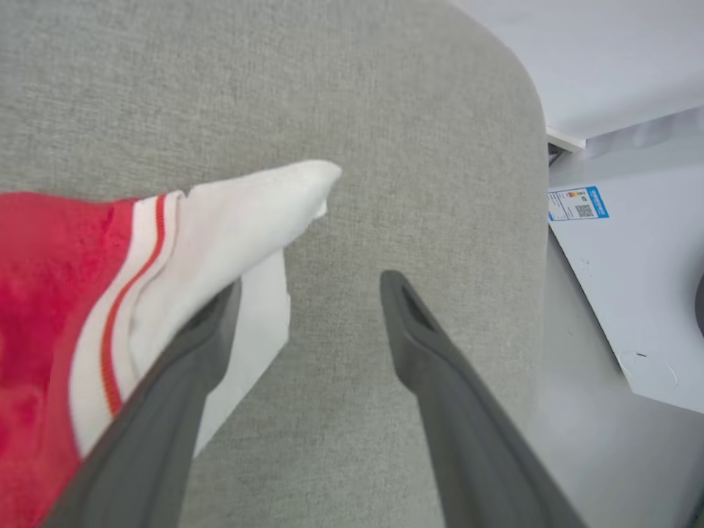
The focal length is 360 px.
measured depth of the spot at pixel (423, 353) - 0.084 metres.
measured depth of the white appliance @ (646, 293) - 0.807 metres.
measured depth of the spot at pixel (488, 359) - 0.239 metres.
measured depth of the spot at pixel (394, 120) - 0.209 metres.
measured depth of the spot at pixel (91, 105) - 0.126 metres.
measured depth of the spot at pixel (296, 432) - 0.166 metres.
